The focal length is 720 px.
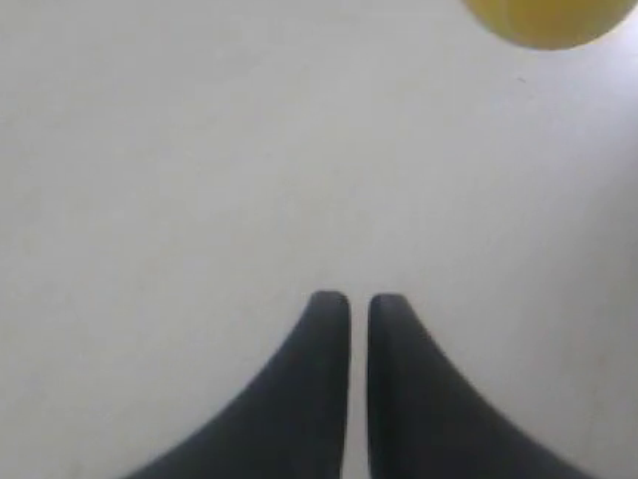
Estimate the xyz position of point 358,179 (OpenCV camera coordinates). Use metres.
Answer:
(0.019, -0.029, 0.346)

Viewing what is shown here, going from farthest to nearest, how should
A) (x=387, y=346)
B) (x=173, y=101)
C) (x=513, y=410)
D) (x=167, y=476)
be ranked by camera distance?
(x=173, y=101) > (x=513, y=410) > (x=387, y=346) > (x=167, y=476)

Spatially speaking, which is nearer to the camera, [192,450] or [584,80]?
[192,450]

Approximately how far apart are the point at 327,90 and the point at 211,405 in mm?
187

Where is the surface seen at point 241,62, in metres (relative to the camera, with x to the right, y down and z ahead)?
(-0.043, -0.098, 0.401)

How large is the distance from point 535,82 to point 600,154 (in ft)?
0.206

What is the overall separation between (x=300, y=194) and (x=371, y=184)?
34 mm

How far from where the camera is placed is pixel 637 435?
0.268 meters

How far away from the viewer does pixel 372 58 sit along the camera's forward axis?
0.409 meters

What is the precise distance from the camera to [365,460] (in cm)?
25.7

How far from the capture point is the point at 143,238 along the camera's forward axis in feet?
1.045

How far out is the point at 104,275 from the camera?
1.003ft

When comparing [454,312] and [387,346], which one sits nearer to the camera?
[387,346]

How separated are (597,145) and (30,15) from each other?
322 mm

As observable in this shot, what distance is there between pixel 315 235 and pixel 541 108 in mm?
155

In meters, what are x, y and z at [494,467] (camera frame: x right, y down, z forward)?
(0.016, 0.021, 0.068)

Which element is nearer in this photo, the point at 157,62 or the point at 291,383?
the point at 291,383

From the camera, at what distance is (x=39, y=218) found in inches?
12.74

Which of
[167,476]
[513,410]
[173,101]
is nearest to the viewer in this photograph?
[167,476]

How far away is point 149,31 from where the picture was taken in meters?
0.416

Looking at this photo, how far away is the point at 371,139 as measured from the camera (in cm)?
36.5

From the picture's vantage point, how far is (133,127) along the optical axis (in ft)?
1.191

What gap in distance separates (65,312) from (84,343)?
0.017 m
